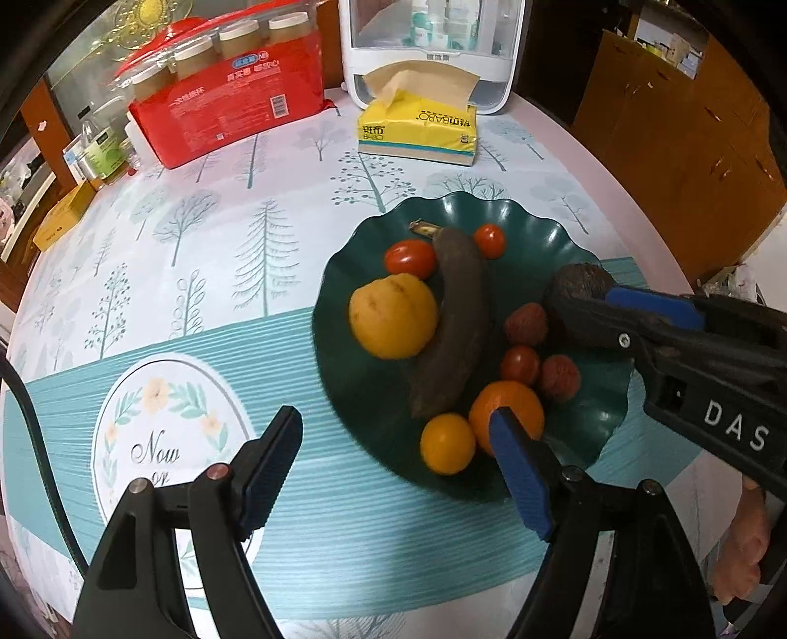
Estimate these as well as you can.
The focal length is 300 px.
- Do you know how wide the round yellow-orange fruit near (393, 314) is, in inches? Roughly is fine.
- 2 in.
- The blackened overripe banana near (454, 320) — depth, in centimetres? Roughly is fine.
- 18 cm.
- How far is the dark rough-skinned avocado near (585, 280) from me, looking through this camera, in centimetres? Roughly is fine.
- 17 cm.
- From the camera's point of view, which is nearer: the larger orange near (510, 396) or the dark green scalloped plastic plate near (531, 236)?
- The larger orange.
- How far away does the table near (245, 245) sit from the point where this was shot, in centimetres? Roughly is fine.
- 25 cm.
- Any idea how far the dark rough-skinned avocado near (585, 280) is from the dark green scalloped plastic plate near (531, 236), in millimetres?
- 83 mm.
